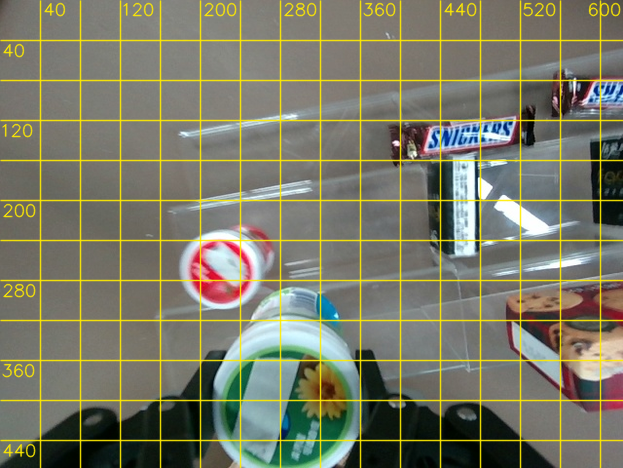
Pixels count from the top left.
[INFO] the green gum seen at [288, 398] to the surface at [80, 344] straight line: 431 mm
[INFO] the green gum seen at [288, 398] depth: 127 mm
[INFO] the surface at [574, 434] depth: 442 mm
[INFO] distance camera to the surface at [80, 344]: 450 mm
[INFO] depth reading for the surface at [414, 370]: 287 mm
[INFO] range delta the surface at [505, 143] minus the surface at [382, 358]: 77 mm
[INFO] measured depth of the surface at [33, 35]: 415 mm
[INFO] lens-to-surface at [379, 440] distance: 83 mm
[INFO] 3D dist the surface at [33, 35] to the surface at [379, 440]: 539 mm
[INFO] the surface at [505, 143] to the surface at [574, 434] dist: 357 mm
